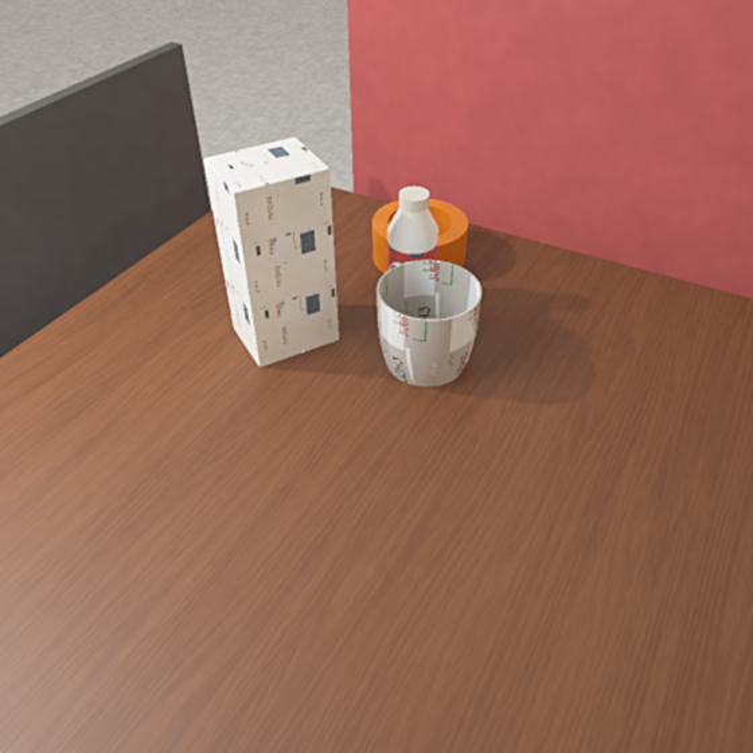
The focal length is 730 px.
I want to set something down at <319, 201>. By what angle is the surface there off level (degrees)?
Roughly 90 degrees.
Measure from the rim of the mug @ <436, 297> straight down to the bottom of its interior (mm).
Roughly 81 millimeters.
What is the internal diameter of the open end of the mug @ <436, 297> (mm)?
Roughly 95 millimeters.
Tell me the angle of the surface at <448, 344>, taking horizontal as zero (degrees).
Roughly 88 degrees.
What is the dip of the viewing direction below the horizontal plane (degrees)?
Roughly 42 degrees.
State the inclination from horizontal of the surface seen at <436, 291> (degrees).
Roughly 87 degrees.
